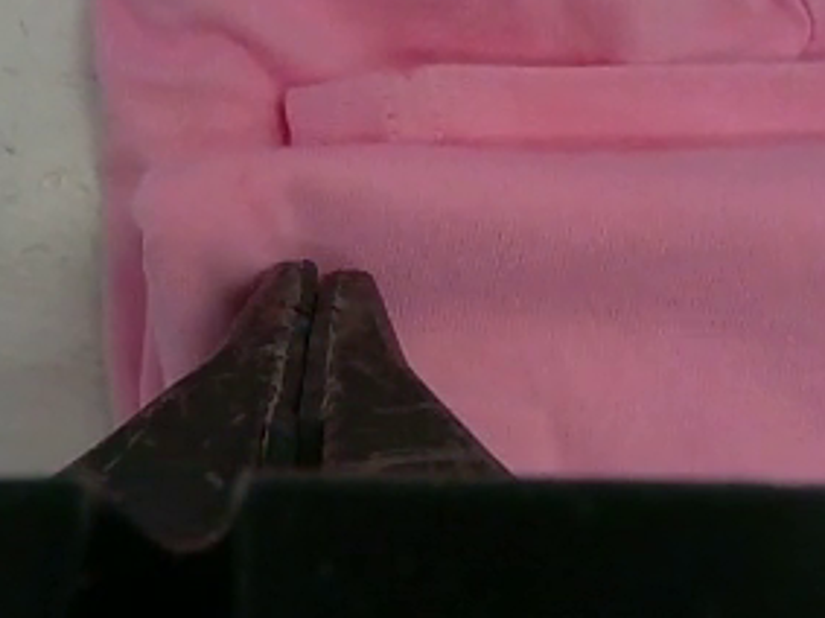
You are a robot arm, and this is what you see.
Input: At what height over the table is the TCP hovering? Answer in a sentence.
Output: The fingertips are 19 millimeters off the table.
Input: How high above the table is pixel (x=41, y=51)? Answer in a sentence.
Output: Pixel (x=41, y=51) is 0 millimeters above the table.
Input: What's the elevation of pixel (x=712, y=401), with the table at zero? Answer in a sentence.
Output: Relative to the table, the height of pixel (x=712, y=401) is 18 millimeters.
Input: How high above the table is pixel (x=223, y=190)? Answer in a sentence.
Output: Pixel (x=223, y=190) is 19 millimeters above the table.
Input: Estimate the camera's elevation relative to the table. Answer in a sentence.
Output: The lens's height over the table is 168 millimeters.
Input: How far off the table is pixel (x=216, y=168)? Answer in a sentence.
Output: Measured up from the table, pixel (x=216, y=168) is at 17 millimeters.
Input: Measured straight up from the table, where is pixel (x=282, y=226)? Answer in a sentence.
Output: Relative to the table, the height of pixel (x=282, y=226) is 19 millimeters.
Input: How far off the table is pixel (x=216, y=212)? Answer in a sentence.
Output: Relative to the table, the height of pixel (x=216, y=212) is 20 millimeters.
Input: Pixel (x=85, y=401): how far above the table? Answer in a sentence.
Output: Measured up from the table, pixel (x=85, y=401) is at 0 millimeters.
